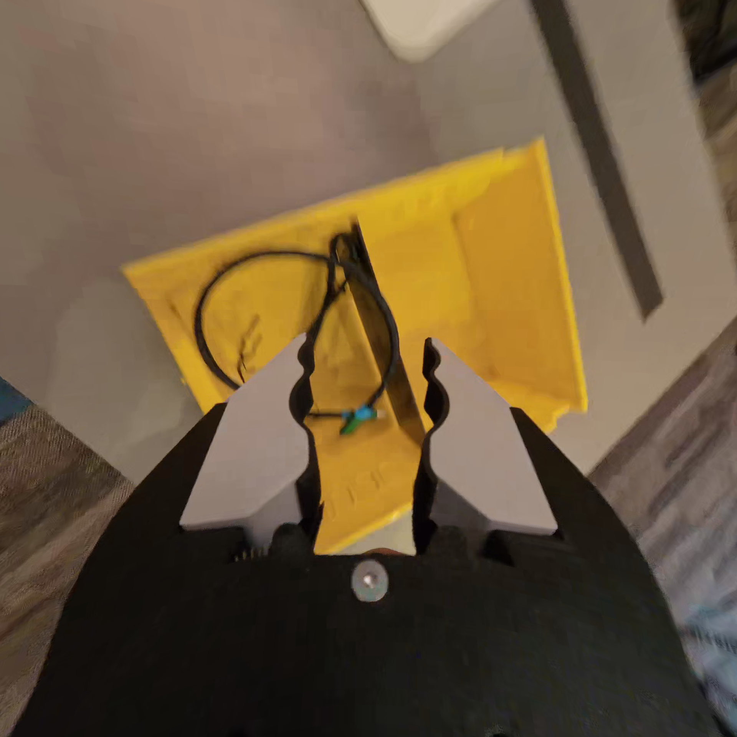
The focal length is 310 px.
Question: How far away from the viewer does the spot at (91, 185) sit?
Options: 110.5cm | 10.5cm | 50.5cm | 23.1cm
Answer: 23.1cm

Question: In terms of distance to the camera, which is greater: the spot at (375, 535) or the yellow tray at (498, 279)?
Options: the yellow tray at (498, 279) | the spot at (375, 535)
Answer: the spot at (375, 535)

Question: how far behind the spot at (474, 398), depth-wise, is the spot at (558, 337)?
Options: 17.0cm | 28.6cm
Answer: 17.0cm

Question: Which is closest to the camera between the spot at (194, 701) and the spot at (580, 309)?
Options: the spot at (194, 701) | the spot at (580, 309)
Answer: the spot at (194, 701)

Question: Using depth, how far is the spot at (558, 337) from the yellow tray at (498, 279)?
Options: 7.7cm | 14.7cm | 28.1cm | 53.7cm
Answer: 7.7cm

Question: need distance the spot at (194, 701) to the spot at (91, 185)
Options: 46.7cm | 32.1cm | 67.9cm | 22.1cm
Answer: 32.1cm

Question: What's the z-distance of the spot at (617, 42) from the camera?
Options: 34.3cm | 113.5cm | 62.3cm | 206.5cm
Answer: 34.3cm

